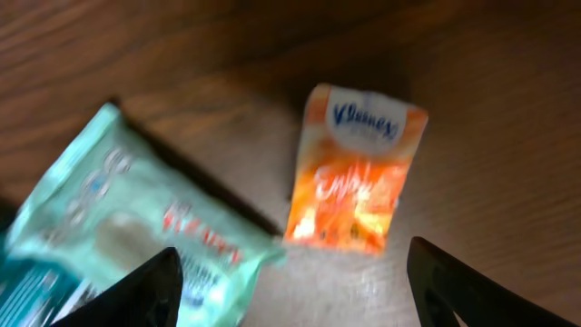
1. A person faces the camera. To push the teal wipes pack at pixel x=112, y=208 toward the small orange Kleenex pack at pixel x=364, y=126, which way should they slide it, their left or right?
Left.
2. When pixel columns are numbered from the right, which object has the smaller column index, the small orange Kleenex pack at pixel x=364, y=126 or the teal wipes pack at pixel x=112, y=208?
The small orange Kleenex pack.
